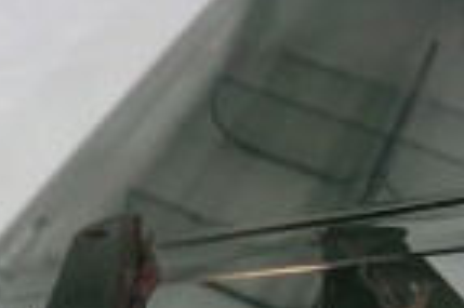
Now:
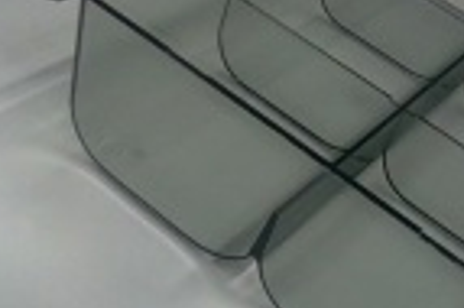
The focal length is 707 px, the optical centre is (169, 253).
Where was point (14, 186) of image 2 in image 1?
out of view
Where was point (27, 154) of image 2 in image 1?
out of view
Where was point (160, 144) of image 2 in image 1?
out of view
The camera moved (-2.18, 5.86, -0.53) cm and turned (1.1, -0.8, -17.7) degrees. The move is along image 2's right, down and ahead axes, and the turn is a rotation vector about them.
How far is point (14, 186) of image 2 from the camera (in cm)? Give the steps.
Same point in image 1: out of view, so can't triangulate
Depth by eye ≈ 17.2 cm
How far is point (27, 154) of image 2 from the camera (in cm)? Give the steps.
Same point in image 1: out of view, so can't triangulate
Depth by eye ≈ 18.0 cm
